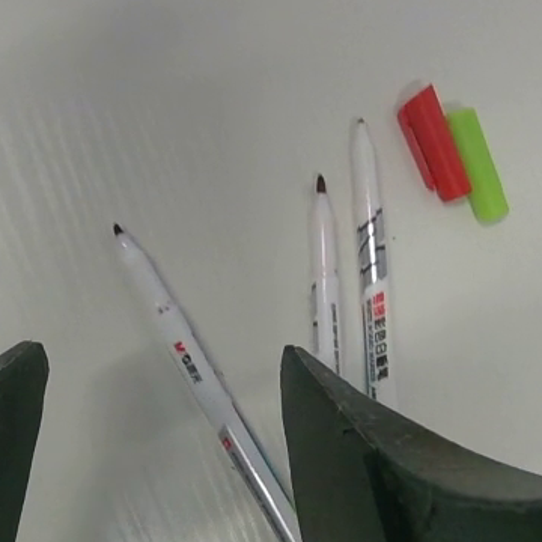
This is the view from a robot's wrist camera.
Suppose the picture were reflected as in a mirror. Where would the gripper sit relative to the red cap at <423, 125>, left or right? right
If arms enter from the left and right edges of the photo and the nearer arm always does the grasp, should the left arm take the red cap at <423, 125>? no
